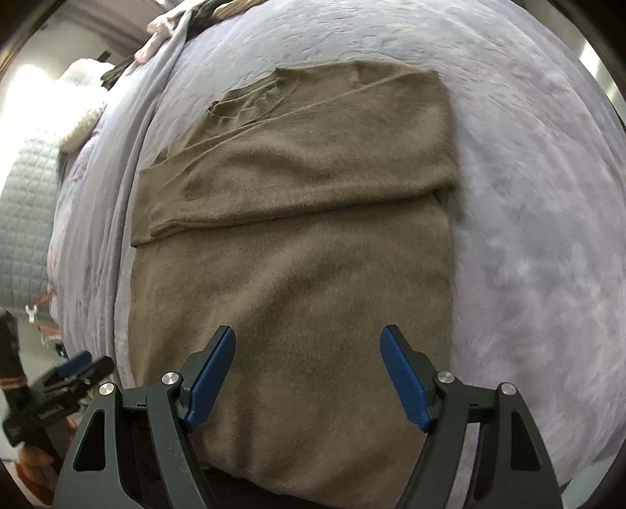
Question: How much distance lies between the point at <324, 181> and the point at <421, 237>, point to point (centimetres)?
Answer: 9.5cm

Question: Is the point at <339, 168> more than 10cm from where the picture was taken?
Answer: Yes

Question: Between the point at <421, 237> and the point at <324, 181>, which is nearer the lens?
Answer: The point at <421, 237>

Question: From this vantage point, how far off is the point at <369, 122> (centimetres)?
Answer: 19.9cm

Question: Quick one: depth of the point at <111, 169> (centimetres)?
Answer: 39.4cm

Question: which is nearer, the point at <359, 172> or the point at <452, 269>
Answer: The point at <452, 269>

Question: Checking: how far is the point at <359, 172> from the point at <452, 269> (centimetres)?
Answer: 11.1cm

